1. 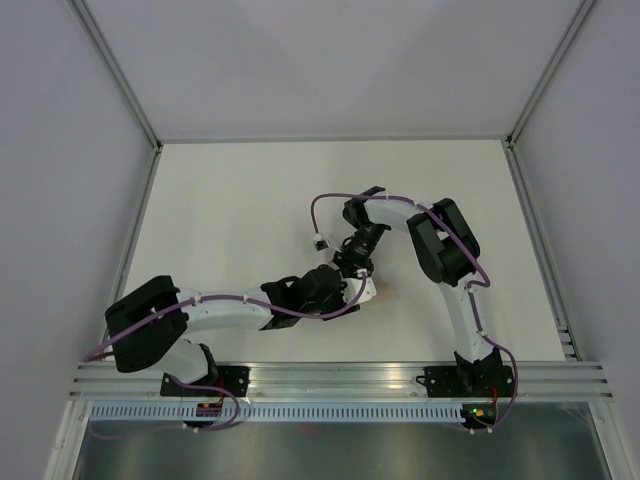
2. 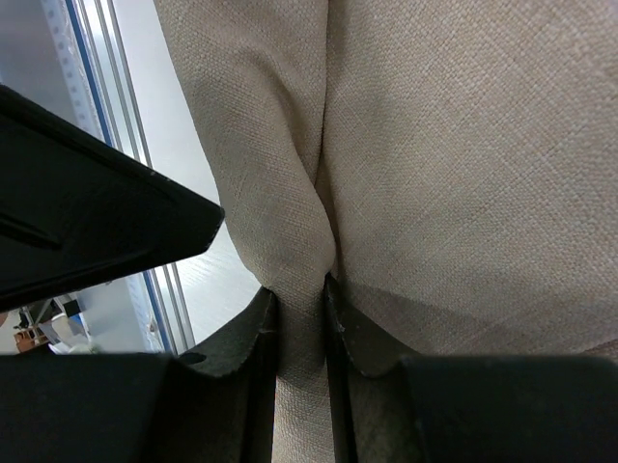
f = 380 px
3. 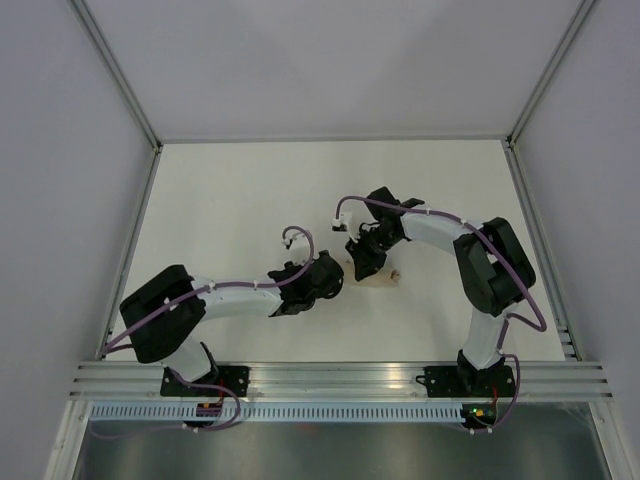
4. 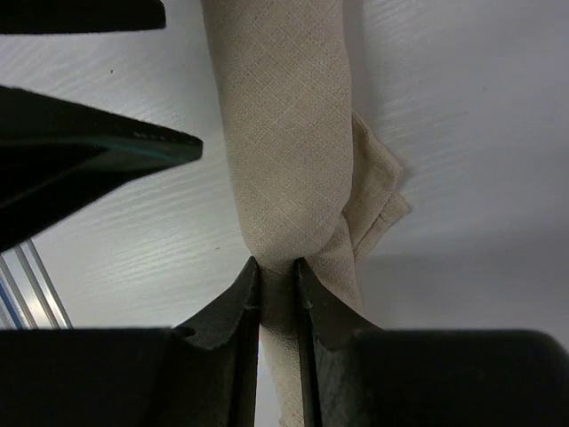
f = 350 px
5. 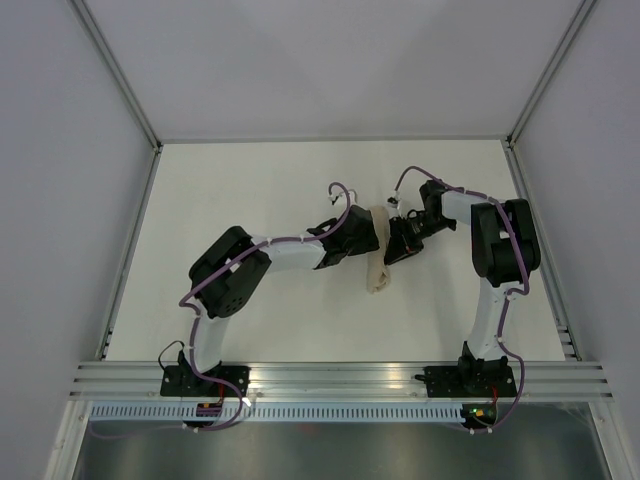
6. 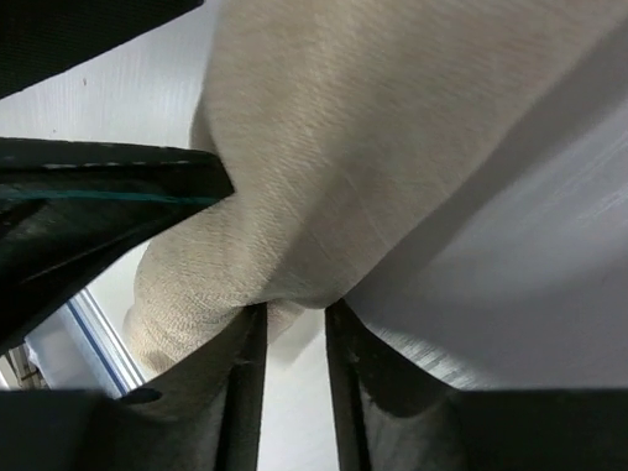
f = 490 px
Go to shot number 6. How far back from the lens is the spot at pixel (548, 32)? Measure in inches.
2.7 in
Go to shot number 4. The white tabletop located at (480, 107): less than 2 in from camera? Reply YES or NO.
NO
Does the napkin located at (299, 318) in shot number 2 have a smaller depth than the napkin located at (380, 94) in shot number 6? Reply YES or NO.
NO
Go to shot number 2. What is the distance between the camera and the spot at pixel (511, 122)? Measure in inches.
3.4 in
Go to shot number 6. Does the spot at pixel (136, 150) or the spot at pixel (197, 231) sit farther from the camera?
the spot at pixel (197, 231)
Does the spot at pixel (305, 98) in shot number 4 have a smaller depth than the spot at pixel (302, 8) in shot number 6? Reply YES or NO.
NO
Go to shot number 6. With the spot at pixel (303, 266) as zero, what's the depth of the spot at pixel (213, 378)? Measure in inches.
-1.2 in
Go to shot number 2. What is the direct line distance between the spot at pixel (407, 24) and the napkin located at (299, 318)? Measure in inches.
3.6 in
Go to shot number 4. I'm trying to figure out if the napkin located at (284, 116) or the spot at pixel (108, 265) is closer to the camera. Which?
the napkin located at (284, 116)
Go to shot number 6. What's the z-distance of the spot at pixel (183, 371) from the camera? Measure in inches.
3.4 in
